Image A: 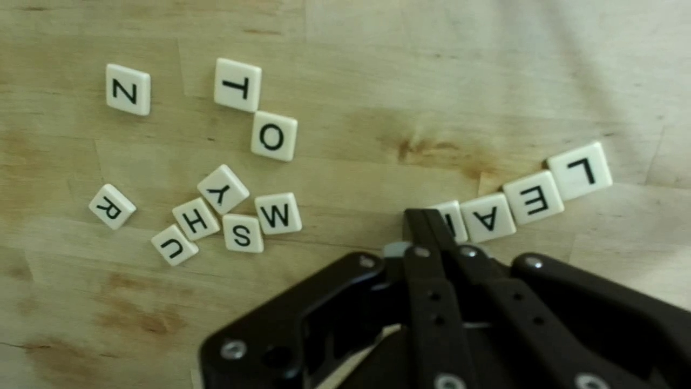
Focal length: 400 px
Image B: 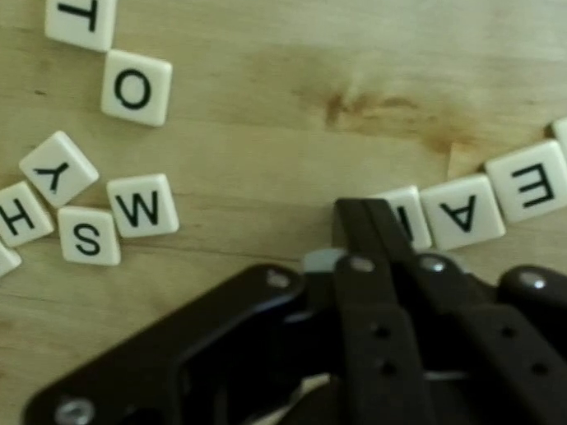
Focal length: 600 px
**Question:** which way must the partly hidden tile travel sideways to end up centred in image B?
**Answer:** Left

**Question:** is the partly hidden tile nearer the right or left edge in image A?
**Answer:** Right

